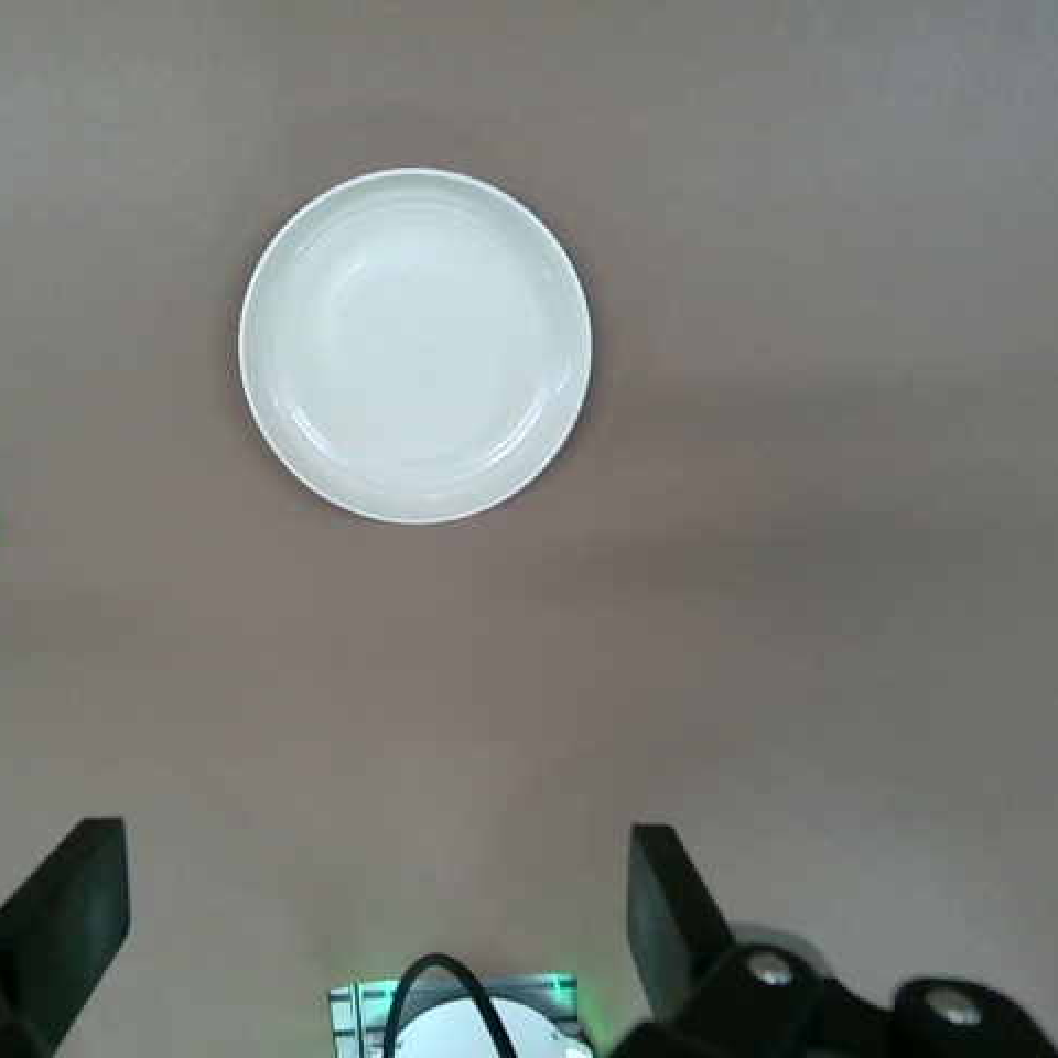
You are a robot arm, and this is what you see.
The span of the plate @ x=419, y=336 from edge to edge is 19.8cm.
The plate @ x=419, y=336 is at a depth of 49.7cm.
